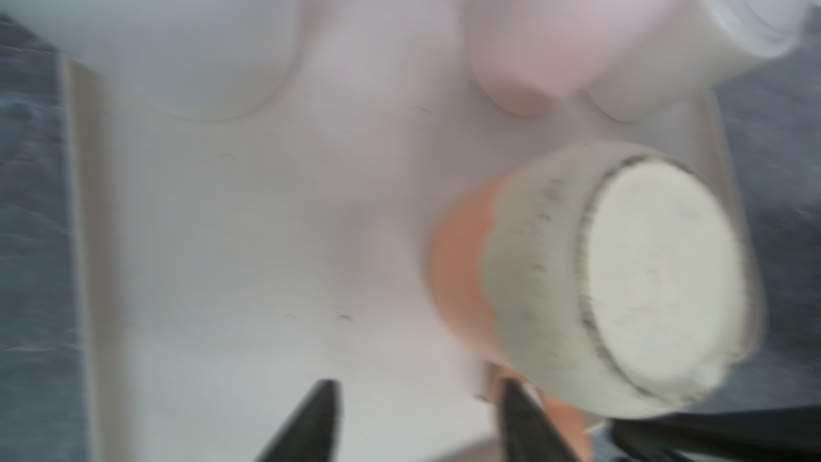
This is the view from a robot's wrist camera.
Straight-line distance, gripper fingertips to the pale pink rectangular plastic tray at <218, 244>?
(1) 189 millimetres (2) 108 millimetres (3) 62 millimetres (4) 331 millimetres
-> (2)
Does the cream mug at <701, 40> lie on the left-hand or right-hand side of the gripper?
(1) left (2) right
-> (2)
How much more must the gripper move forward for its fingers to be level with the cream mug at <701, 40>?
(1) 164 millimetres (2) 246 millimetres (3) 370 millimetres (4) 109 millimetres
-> (4)
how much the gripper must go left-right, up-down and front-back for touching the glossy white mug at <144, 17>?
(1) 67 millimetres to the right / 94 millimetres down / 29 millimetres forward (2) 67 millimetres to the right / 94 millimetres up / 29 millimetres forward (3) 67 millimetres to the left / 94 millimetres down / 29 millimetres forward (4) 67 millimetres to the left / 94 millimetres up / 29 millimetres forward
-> (4)
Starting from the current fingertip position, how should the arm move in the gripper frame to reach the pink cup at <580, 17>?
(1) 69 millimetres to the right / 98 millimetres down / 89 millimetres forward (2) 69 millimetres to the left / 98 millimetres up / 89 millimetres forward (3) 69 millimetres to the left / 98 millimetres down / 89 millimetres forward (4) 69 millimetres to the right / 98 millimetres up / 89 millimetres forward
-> (4)
